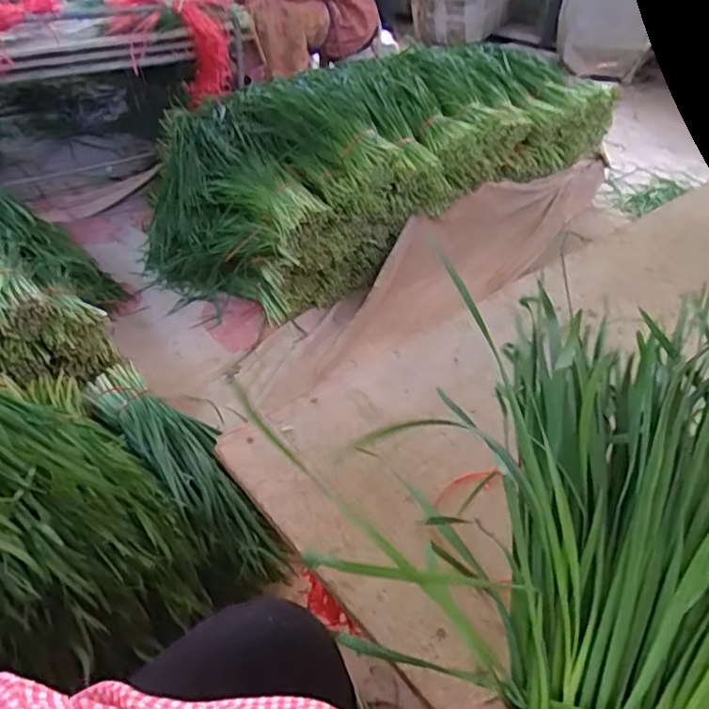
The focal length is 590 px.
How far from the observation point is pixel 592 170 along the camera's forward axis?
5.486 feet

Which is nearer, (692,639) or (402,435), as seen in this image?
(692,639)

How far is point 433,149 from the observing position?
1250 mm

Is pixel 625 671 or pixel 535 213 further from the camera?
pixel 535 213

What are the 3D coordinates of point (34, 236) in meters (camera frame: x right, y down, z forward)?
(-0.681, -0.251, 1.262)

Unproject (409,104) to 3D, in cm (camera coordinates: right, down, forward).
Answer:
(12.4, -56.3, 134.0)

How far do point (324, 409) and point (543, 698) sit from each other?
0.373m

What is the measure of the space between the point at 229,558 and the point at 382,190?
78.7 centimetres

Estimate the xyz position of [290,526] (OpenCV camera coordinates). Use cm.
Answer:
(-5.4, 14.3, 49.4)

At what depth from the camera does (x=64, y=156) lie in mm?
2060

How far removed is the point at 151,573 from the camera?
70.3 centimetres

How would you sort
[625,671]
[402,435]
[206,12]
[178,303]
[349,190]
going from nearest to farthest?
[625,671] < [402,435] < [349,190] < [178,303] < [206,12]

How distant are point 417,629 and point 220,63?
1.732 metres

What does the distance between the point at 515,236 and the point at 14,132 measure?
69.04 inches

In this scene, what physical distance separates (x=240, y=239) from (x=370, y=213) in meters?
0.289

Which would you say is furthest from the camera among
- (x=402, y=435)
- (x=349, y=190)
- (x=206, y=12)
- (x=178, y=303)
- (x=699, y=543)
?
(x=206, y=12)

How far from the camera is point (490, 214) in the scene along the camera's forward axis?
1451 millimetres

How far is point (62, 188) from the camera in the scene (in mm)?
1777

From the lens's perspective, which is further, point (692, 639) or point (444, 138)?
point (444, 138)

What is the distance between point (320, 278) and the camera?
4.382 ft

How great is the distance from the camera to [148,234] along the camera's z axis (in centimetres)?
159.2

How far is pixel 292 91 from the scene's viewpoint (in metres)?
1.291

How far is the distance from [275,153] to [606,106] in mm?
841
